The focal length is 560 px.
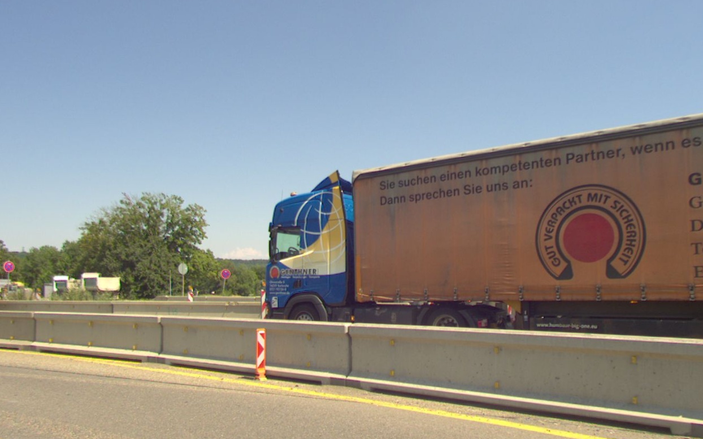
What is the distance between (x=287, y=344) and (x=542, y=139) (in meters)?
6.09

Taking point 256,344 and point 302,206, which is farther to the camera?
point 302,206

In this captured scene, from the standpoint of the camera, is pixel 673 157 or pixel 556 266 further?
pixel 556 266

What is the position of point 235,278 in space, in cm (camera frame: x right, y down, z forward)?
(-979, 485, 4737)

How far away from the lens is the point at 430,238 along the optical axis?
38.2 feet

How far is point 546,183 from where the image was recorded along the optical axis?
34.2 feet

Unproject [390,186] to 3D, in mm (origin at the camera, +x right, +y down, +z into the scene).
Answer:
(844, -685, 12338)

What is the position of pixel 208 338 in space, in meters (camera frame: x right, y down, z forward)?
(-2.22, 1.80, 8.70)

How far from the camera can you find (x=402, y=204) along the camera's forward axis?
1213 cm

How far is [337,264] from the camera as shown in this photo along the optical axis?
12824 mm

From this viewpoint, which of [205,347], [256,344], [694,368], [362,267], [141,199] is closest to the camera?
[694,368]

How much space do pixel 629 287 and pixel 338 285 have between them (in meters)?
6.03

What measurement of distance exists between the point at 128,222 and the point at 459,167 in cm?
6911

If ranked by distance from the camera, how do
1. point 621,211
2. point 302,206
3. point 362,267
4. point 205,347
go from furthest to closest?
point 302,206
point 362,267
point 621,211
point 205,347

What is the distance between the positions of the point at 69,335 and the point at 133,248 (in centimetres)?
6654

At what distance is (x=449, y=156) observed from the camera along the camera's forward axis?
1156 cm

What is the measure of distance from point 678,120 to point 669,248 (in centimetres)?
203

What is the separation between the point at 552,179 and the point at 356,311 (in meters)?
4.95

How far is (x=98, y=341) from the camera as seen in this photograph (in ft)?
34.1

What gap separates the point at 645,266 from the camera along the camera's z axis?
924 centimetres

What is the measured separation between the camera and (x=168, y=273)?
7652cm

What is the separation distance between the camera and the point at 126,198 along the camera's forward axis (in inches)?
3079

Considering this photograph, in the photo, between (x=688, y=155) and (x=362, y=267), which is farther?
(x=362, y=267)
